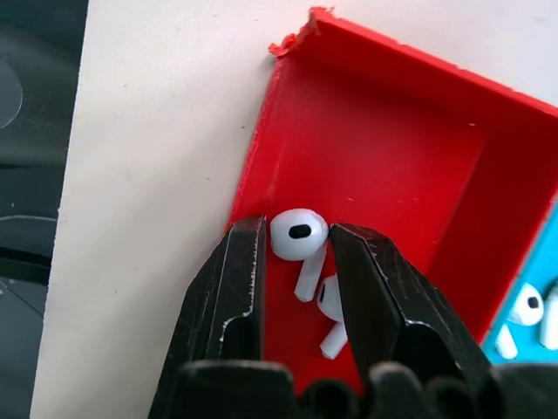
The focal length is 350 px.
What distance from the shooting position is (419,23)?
0.101 m

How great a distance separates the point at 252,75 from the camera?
0.326 feet

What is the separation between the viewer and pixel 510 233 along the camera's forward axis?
0.091 meters

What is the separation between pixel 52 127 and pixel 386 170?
0.235m

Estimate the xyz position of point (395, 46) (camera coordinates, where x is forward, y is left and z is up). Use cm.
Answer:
(6.6, -2.3, 3.1)

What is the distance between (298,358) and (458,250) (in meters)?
0.063

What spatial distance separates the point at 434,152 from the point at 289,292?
0.210 feet

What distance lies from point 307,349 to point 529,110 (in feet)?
0.307

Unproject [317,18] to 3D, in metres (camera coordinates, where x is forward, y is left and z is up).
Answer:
(0.064, -0.008, 0.036)

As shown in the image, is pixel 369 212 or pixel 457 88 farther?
pixel 369 212

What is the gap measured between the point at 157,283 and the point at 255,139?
0.056m

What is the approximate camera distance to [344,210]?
0.109 meters

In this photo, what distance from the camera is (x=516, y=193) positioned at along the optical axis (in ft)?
0.306

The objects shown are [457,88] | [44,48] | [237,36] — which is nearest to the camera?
[457,88]

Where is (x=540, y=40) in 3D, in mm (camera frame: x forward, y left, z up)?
(107, -83, 52)

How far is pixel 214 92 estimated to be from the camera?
3.93 inches

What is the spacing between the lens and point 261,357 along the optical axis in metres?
0.064

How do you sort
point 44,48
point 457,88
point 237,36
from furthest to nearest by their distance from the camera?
point 44,48
point 237,36
point 457,88

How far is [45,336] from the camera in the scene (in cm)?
11.2

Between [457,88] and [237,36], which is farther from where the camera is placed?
[237,36]

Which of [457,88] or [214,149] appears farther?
[214,149]

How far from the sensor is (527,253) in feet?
0.281

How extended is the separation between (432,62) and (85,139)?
0.092m
